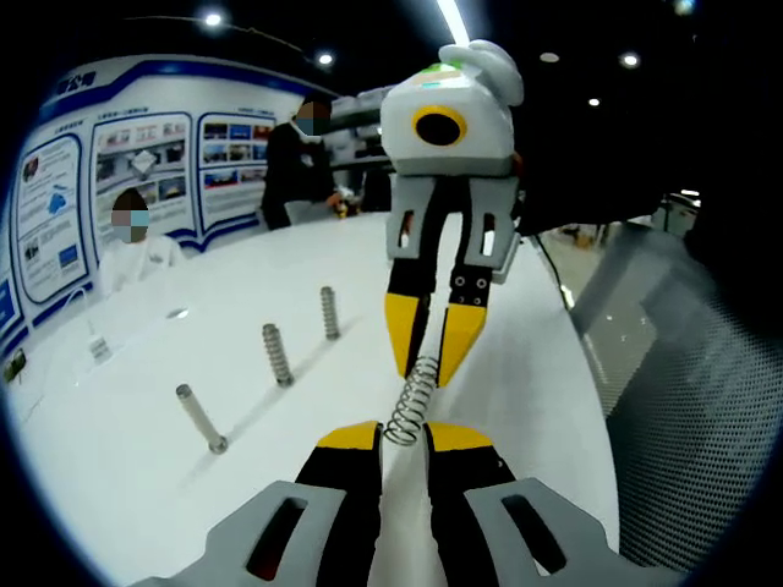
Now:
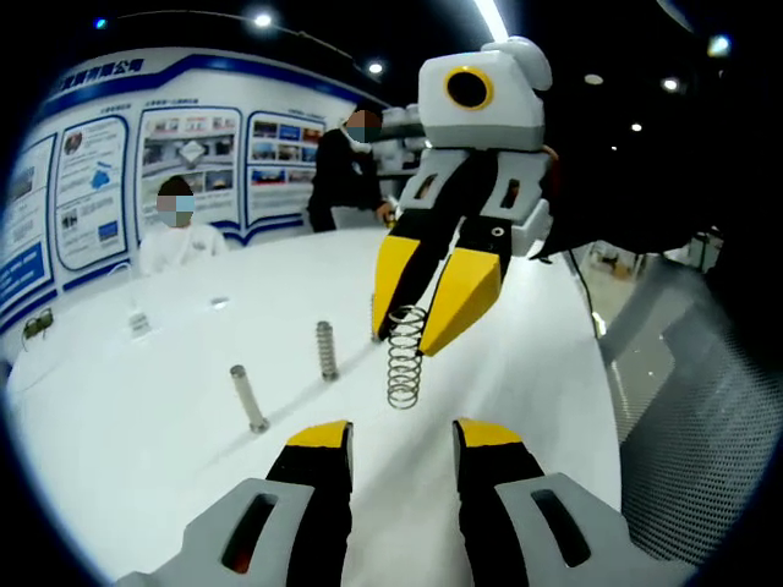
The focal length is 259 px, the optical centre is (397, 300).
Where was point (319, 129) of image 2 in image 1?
[269, 124]
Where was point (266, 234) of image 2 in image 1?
[222, 237]
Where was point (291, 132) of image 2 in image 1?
[242, 131]
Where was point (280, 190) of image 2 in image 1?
[233, 191]
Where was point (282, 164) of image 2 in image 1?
[233, 165]
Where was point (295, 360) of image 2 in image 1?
[250, 368]
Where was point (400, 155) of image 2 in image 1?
[353, 145]
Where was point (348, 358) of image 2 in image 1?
[301, 361]
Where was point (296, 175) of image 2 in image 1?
[248, 174]
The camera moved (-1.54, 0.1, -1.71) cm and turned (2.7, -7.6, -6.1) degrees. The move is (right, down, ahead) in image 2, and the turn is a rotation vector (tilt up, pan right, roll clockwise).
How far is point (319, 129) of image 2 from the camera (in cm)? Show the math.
In image 1: (269, 124)
Lens distortion: too large to triangulate
Estimated depth ≈ 225.9 cm
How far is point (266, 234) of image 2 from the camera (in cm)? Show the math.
In image 1: (222, 237)
Lens distortion: too large to triangulate
Estimated depth ≈ 215.4 cm
